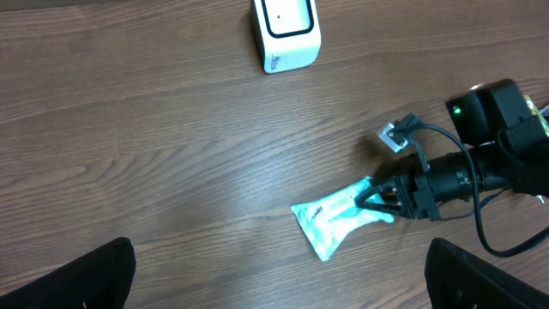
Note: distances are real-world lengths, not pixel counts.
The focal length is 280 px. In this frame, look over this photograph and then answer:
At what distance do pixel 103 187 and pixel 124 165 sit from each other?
0.041 meters

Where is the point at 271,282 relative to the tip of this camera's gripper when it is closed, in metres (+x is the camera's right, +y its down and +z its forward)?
(-0.005, 0.147, 0.298)

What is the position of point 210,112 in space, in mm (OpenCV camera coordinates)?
(-101, -66, 429)

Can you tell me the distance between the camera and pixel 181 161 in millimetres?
408

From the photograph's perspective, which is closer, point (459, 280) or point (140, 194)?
point (459, 280)

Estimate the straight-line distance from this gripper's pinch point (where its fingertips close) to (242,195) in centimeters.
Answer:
32.1

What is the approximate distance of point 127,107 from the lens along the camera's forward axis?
1.353 feet

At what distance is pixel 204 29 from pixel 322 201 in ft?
1.103

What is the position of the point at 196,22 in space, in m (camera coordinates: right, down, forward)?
(-0.132, -0.219, 0.456)

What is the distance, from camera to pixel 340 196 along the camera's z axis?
16.81 inches

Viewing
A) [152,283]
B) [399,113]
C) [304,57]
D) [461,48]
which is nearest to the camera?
[152,283]

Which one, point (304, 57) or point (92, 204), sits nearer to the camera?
point (92, 204)

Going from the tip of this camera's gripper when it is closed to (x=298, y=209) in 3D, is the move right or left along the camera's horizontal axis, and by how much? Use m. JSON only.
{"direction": "right", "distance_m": 0.035}

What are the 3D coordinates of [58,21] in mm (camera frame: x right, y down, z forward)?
(-334, -207, 424)

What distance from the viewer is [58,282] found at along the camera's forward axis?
0.064 meters

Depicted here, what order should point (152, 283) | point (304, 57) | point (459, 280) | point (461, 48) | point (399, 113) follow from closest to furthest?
point (459, 280), point (152, 283), point (304, 57), point (399, 113), point (461, 48)

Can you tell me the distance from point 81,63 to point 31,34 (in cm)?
8.5

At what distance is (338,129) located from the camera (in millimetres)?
455

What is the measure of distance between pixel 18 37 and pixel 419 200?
612 millimetres

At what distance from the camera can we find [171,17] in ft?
1.481

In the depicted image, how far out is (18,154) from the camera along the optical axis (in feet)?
1.242

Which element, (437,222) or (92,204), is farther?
(437,222)

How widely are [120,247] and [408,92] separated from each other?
20.11 inches

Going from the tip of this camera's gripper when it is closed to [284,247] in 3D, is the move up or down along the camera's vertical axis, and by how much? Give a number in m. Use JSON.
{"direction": "down", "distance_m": 0.100}

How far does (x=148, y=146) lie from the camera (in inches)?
15.98

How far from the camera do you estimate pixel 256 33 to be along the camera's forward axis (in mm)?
440

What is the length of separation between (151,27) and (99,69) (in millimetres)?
103
